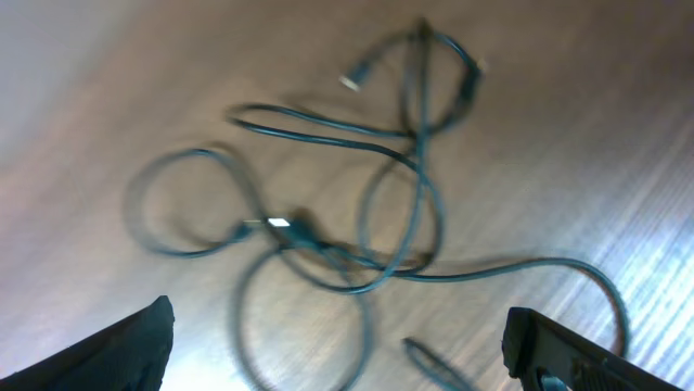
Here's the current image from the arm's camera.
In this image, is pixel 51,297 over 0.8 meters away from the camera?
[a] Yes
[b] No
b
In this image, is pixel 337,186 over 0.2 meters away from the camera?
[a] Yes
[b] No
a
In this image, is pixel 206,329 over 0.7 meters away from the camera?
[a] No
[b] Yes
a
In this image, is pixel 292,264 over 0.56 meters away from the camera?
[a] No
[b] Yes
a
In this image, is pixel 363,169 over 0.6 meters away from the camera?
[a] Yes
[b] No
b
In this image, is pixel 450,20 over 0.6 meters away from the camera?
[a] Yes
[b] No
b
